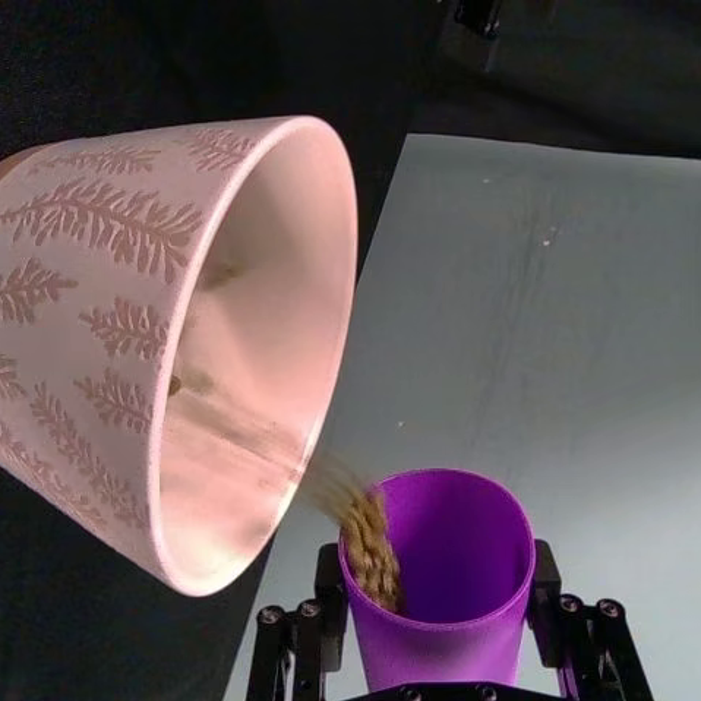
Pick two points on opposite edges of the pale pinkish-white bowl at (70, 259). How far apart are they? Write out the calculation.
True size ≈ 10.0 cm
Edges: (141, 132), (141, 565)
Size in pixels = 565 - 132 = 433 px
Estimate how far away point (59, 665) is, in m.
0.229
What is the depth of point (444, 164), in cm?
91.0
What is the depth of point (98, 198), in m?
0.119
